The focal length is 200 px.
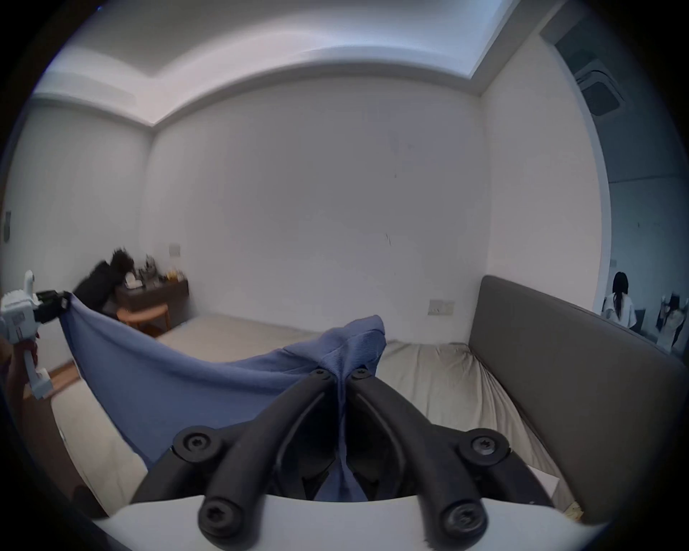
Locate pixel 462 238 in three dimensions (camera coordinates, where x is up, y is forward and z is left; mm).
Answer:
(242, 1151, -749)

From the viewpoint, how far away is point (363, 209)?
119.7cm

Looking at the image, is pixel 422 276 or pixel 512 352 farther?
pixel 422 276

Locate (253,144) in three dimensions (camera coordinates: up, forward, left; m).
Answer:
(0.958, 1.189, 0.664)

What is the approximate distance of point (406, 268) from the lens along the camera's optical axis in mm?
1225

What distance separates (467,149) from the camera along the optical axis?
1043mm

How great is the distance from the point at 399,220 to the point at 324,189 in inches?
19.90

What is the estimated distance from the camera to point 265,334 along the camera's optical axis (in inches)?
48.75

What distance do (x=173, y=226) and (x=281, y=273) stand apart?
3.950 ft

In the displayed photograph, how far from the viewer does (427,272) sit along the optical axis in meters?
1.21

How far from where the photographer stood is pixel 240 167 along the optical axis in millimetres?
1227

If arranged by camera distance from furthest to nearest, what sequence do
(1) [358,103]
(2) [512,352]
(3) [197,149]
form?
1. (3) [197,149]
2. (1) [358,103]
3. (2) [512,352]

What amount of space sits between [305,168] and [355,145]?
35.5 centimetres

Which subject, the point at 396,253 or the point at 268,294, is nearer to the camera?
the point at 396,253

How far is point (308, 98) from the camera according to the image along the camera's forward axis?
1.09 m

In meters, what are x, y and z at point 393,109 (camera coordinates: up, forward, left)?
(1.129, 1.053, -0.330)

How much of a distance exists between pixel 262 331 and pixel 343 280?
0.64 meters

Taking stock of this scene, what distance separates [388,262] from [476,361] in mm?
833

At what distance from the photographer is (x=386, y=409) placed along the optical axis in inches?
2.56

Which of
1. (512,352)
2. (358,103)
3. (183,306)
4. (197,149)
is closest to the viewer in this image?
(512,352)

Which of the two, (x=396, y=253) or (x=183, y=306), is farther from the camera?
(x=183, y=306)

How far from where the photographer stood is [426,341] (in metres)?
1.28

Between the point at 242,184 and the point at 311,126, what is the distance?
633 millimetres
